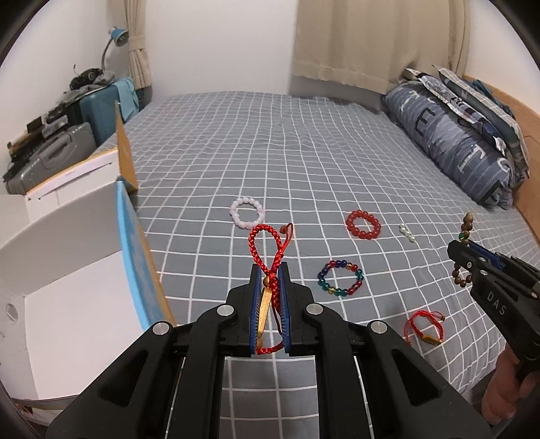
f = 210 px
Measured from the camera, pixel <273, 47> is 82.1cm away.
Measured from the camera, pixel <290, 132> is 72.2cm away.
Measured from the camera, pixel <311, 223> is 36.2cm away.
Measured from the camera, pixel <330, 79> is 87.2cm away.
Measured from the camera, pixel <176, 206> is 37.1cm away.
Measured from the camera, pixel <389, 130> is 87.0cm away.
